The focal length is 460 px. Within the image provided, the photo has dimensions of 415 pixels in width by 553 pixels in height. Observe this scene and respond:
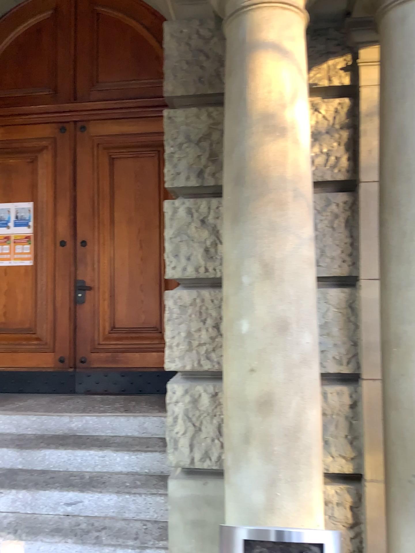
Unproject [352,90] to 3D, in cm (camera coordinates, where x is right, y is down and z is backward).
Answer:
(77, -96, -244)

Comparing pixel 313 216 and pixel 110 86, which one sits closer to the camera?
pixel 313 216

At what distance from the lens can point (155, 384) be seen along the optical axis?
4129 mm

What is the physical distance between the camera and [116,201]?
14.2 ft

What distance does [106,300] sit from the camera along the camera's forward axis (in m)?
4.29

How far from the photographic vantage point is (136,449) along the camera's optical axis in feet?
10.8

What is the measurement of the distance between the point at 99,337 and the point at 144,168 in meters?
1.63

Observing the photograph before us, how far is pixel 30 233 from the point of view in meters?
4.42

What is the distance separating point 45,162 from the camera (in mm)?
4449

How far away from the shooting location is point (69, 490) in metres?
3.02

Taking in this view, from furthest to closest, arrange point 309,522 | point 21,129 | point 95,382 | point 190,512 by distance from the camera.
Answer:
point 21,129 > point 95,382 > point 190,512 > point 309,522

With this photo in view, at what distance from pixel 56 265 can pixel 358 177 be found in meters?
3.00

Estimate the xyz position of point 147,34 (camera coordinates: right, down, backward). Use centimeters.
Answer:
(-57, -226, -439)

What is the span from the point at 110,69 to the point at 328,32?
8.42 feet

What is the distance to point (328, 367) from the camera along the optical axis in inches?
95.3

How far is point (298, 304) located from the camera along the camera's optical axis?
1.84 meters

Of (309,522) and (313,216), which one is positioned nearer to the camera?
(309,522)

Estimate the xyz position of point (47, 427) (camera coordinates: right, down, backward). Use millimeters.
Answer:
(-1226, 1213, -3535)

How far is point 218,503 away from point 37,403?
82.7 inches

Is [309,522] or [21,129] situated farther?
[21,129]

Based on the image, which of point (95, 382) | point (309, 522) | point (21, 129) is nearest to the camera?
point (309, 522)

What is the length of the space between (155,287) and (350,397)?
2.26 meters

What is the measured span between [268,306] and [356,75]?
143 centimetres
